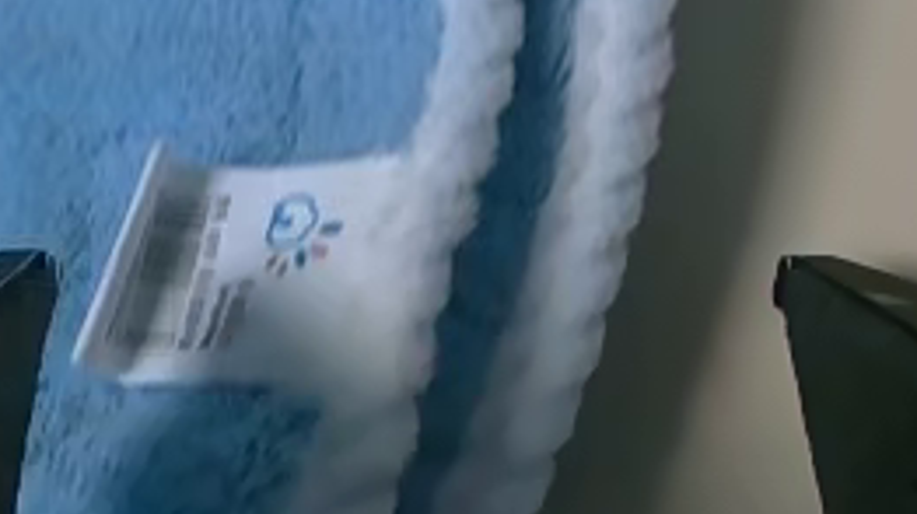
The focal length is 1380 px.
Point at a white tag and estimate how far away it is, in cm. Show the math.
Location: (250, 274)
Edge pixels: (236, 381), (246, 168)
Span in pixels = √((246 - 236)² + (381 - 168)²) = 213 px
Real span ≈ 2.3 cm
Distance = focal length · real span / span in pixels = 1380 · 2.3 / 213 = 14.9 cm
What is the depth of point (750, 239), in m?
0.14
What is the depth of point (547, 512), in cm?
14.0
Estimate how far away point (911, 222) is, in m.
0.12
